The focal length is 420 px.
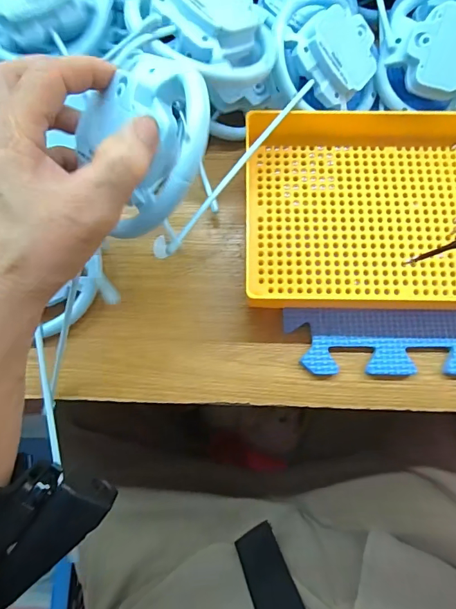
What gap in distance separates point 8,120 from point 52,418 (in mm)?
200

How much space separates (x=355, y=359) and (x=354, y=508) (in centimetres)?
17.8

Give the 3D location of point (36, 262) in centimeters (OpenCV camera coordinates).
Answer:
(-8.4, -1.9, 18.2)

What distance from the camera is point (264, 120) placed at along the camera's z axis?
307 mm

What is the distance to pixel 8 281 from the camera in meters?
0.181

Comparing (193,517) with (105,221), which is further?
(193,517)

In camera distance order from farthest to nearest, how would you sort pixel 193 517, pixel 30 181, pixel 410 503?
pixel 193 517 > pixel 410 503 > pixel 30 181

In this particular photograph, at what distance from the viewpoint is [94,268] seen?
12.31 inches

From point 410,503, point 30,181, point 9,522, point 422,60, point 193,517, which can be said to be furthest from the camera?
point 193,517

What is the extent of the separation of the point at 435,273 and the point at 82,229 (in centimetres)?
25.1

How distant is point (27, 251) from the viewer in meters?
0.180

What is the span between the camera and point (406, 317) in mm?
311

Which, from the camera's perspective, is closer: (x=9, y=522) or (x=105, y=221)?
(x=105, y=221)

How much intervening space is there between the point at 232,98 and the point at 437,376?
260 millimetres

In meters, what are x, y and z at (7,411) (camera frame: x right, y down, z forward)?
(-0.108, 0.052, 0.207)

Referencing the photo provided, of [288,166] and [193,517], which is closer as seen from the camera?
[288,166]

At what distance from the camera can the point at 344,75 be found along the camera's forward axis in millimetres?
312

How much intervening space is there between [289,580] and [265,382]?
0.134m

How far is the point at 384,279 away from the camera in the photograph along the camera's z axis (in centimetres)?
30.9

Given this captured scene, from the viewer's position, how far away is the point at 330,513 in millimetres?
414

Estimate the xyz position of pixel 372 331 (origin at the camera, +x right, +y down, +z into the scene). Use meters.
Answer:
(0.105, 0.019, 0.311)

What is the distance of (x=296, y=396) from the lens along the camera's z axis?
1.014ft

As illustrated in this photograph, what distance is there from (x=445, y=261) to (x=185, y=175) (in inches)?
8.45
